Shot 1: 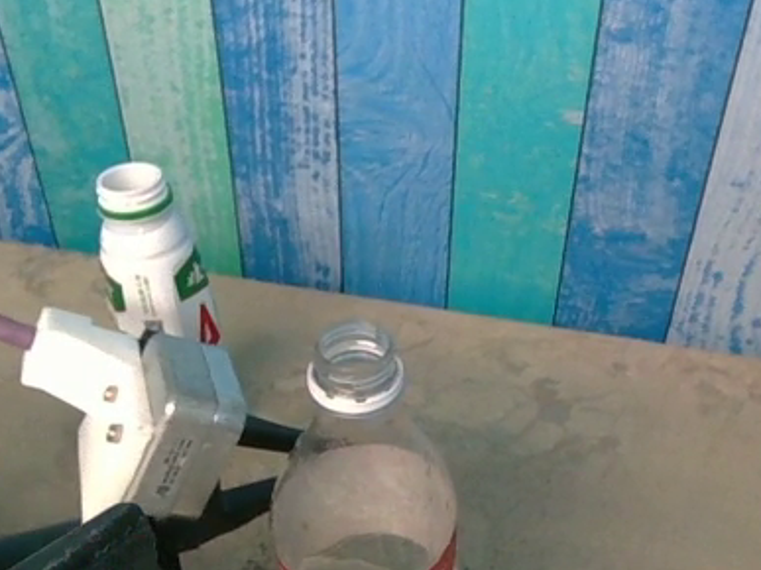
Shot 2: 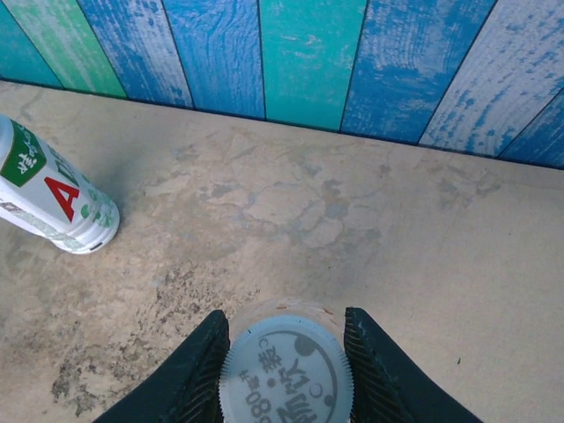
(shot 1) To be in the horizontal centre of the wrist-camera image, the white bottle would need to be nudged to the right.
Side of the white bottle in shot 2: left.
